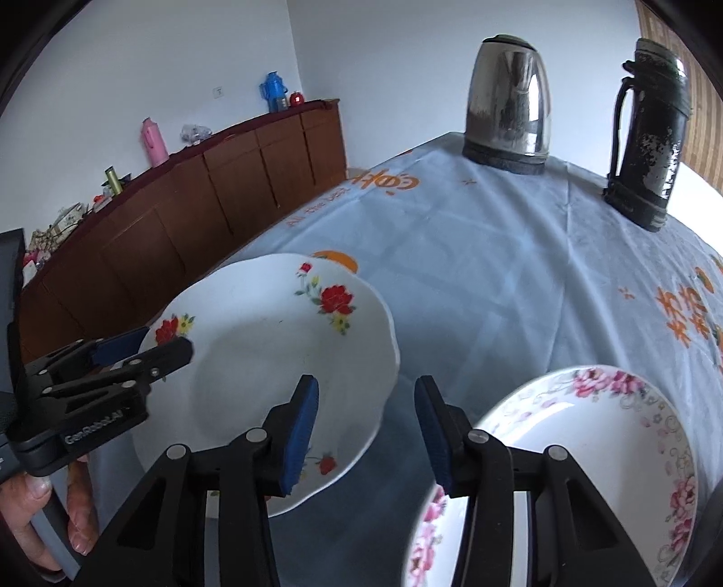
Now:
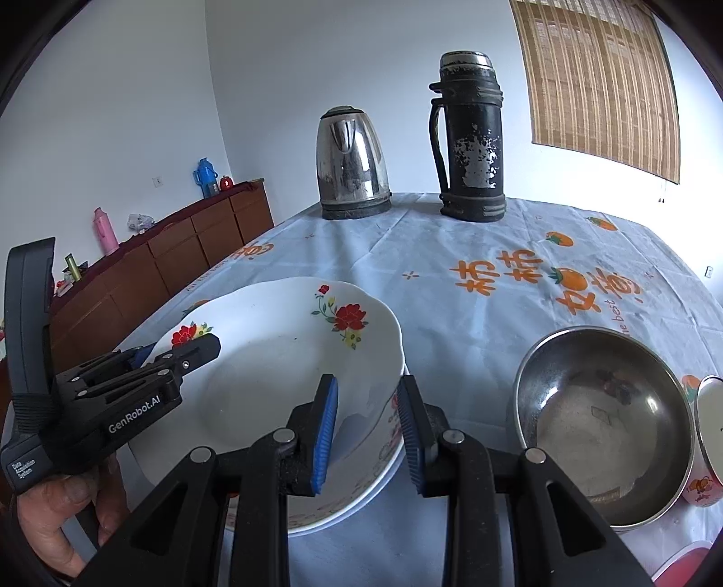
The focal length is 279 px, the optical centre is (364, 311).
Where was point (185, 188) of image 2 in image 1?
[249, 101]
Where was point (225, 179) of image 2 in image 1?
[295, 95]
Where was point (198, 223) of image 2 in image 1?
[262, 137]
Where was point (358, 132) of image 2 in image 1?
[534, 73]
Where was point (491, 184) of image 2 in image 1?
[666, 195]
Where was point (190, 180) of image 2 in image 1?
[256, 93]
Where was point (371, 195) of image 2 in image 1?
[531, 151]
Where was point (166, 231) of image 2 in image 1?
[224, 143]
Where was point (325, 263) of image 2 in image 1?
[521, 236]
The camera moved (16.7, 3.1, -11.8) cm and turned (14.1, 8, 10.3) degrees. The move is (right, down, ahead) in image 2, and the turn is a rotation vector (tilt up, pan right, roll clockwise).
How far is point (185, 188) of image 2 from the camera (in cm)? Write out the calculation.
In image 1: (249, 101)
Lens distortion: too large to triangulate
Depth ≈ 189.9 cm
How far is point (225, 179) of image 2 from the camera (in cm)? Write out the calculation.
In image 1: (295, 95)
Lens distortion: too large to triangulate
Depth ≈ 200.2 cm
